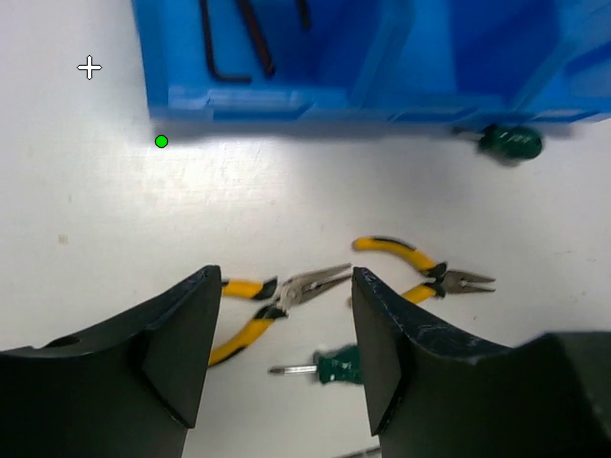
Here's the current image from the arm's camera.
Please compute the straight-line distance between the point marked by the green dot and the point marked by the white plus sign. About 2.9 inches.
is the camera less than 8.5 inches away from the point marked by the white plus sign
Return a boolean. False
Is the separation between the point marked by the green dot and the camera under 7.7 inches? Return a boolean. False
